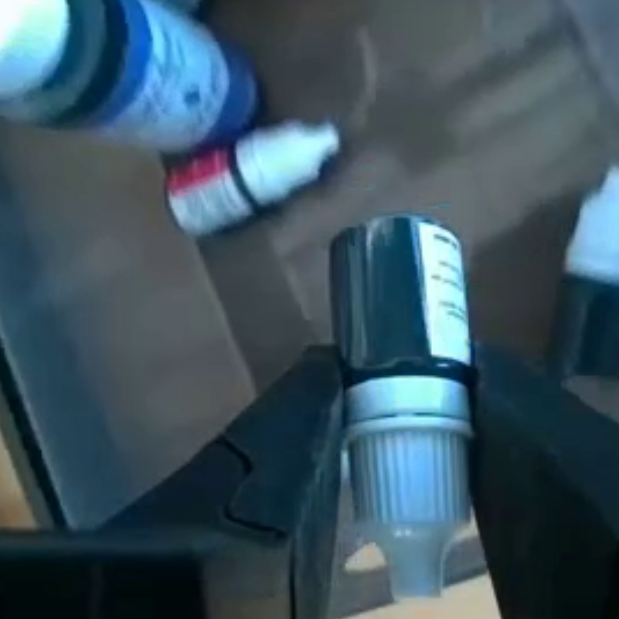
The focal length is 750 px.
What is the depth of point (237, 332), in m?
0.22
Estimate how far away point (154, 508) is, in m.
0.06
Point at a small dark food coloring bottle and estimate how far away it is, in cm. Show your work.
Position in the image: (399, 293)
Edge pixels: (391, 216), (425, 594)
Size in the image = √((425 - 391)² + (594 - 216)²) = 380 px
True size ≈ 4.6 cm
Depth = focal length × true size / size in the image = 750 × 4.6 / 380 = 9.1 cm
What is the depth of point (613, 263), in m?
0.17
